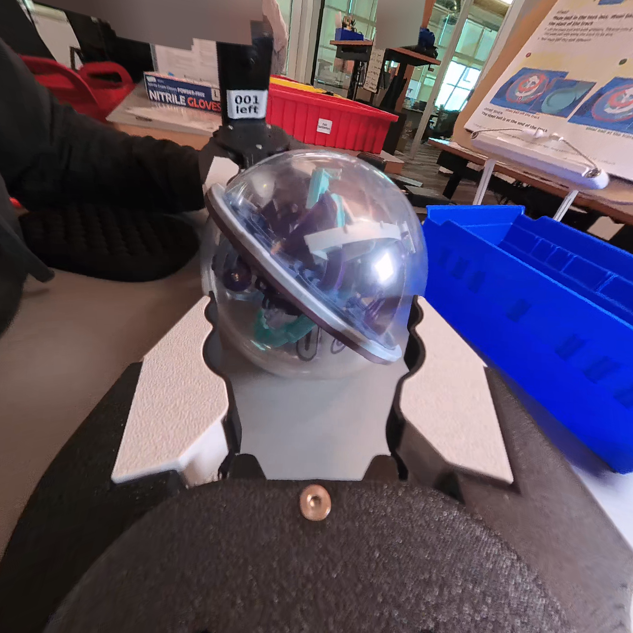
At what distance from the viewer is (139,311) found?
243mm

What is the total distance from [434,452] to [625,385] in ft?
0.776

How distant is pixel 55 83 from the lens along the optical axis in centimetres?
71.2

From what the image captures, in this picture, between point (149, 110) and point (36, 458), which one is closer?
point (36, 458)

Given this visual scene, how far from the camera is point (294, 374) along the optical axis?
15.0cm

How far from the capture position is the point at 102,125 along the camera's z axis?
0.324m

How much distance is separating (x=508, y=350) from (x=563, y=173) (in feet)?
0.939

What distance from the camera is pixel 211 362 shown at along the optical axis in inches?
3.63

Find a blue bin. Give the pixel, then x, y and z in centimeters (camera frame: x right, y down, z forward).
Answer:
[534, 308], at (19.1, -0.7, 23.2)

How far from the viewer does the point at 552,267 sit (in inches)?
14.64

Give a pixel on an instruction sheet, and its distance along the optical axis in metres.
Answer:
(565, 85), 0.376 metres

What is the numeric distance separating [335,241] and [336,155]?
57mm

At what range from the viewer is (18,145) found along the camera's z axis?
275 mm

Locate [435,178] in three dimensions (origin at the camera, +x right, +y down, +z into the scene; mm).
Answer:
(1966, -2277, 4394)

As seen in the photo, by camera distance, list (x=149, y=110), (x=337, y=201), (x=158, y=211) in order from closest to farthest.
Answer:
1. (x=337, y=201)
2. (x=158, y=211)
3. (x=149, y=110)

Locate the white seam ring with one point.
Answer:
(301, 284)

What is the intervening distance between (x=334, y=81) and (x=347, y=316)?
20.148ft

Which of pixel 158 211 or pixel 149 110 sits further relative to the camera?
pixel 149 110

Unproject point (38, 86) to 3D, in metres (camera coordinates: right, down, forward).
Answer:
(-0.294, -0.243, 0.281)

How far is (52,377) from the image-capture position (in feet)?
0.605
